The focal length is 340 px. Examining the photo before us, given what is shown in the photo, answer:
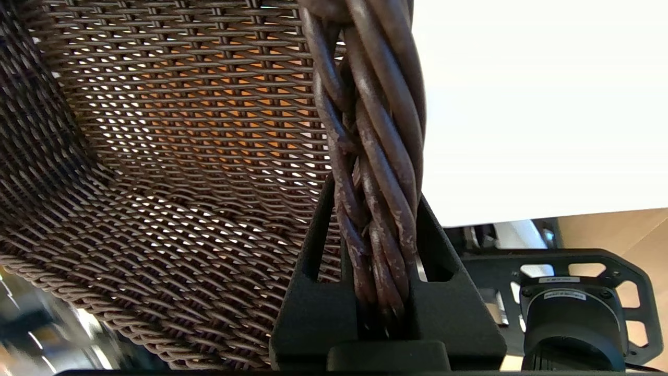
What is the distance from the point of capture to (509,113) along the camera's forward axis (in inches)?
13.26

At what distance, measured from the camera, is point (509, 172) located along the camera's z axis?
361mm

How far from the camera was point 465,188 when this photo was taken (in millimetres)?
381
